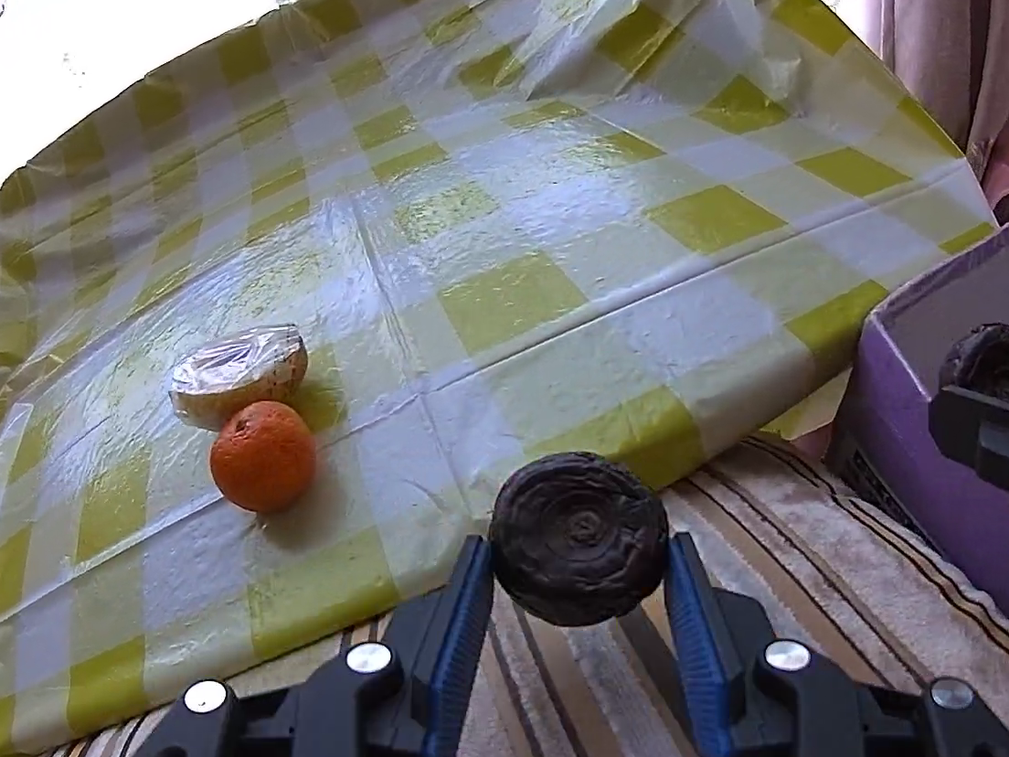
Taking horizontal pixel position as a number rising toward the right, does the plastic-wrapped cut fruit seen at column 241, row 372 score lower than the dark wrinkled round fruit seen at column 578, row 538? yes
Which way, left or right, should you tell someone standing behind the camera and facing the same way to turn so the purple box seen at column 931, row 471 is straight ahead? right
